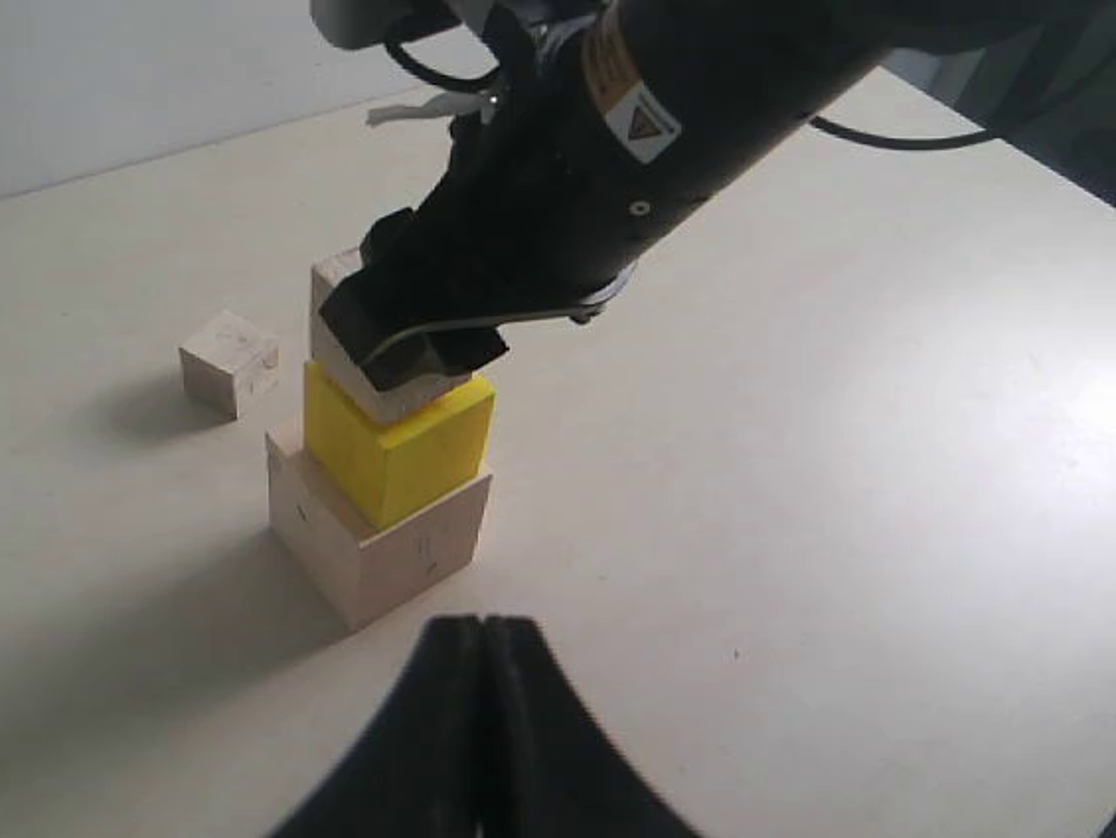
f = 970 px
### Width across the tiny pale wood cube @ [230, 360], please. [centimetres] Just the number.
4.9

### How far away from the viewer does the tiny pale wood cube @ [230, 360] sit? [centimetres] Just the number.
54.9

